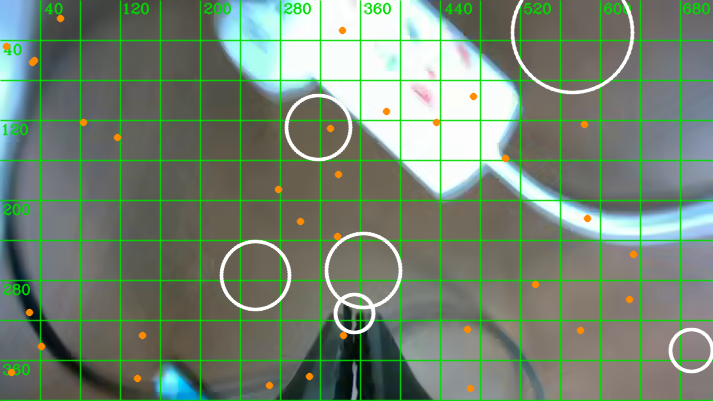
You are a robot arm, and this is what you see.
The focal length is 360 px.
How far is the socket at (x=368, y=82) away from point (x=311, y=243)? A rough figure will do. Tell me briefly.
Somewhere around 137 mm.

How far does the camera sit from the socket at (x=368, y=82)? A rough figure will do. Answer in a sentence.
Its depth is about 200 mm.

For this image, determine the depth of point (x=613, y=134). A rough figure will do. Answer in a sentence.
I'd estimate 188 mm.

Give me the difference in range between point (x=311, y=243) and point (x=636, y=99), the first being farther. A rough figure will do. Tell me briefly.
About 106 mm.

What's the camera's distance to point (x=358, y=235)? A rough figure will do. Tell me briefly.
Approximately 266 mm.

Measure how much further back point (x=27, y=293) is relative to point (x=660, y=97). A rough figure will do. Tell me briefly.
Roughly 326 mm.

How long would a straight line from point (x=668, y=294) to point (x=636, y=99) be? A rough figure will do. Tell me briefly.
Estimated: 114 mm.

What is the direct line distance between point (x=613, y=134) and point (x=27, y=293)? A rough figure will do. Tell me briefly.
691 mm

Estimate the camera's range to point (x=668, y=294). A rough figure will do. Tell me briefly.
Maybe 204 mm.

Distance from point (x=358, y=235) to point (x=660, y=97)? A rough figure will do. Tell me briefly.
approx 189 mm

